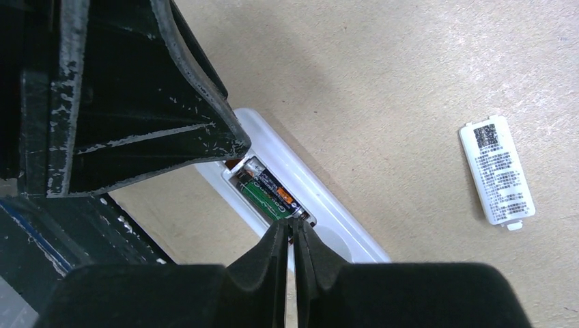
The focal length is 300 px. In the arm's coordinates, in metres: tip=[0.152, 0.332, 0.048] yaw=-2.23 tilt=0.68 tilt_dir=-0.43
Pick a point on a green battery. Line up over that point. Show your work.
Green battery: pixel (250, 187)
Where the gripper would land: (296, 211)
Offset right in the image ≈ -0.026 m
Offset up in the image ≈ 0.013 m
Image right, in the arm's axes = (cos(yaw), sin(yaw)) = (cos(-2.23), sin(-2.23)) = (-0.612, -0.790)
Image up, in the arm's axes = (-sin(yaw), cos(yaw)) = (0.790, -0.612)
Move = offset right × image right + offset up × image up = -0.026 × (-0.612, -0.790) + 0.013 × (0.790, -0.612) = (0.026, 0.013) m
Target = tip + move = (0.152, 0.332) + (0.026, 0.013) = (0.178, 0.345) m
Length of the move = √(0.026² + 0.013²) = 0.029 m
Lined up before the move (within 0.02 m)? 0.029 ≥ 0.02, so no
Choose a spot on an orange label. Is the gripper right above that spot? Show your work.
Orange label: pixel (282, 193)
Where the gripper would land: (296, 211)
Offset right in the image ≈ -0.008 m
Offset up in the image ≈ 0.010 m
Image right, in the arm's axes = (cos(yaw), sin(yaw)) = (cos(-2.23), sin(-2.23)) = (-0.612, -0.790)
Image up, in the arm's axes = (-sin(yaw), cos(yaw)) = (0.790, -0.612)
Move = offset right × image right + offset up × image up = -0.008 × (-0.612, -0.790) + 0.010 × (0.790, -0.612) = (0.013, 0.000) m
Target = tip + move = (0.152, 0.332) + (0.013, 0.000) = (0.165, 0.332) m
Length of the move = √(0.013² + 0.000²) = 0.013 m
Lined up (within 0.02 m)? 0.013 < 0.02, so yes
